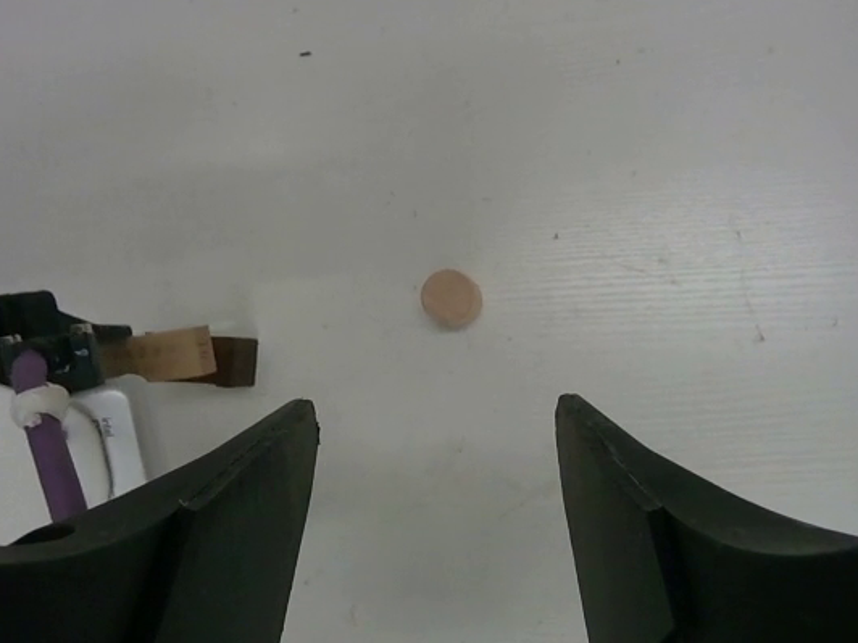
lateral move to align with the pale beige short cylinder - 0.3 centimeters to the right.
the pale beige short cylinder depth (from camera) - 34.4 centimeters.
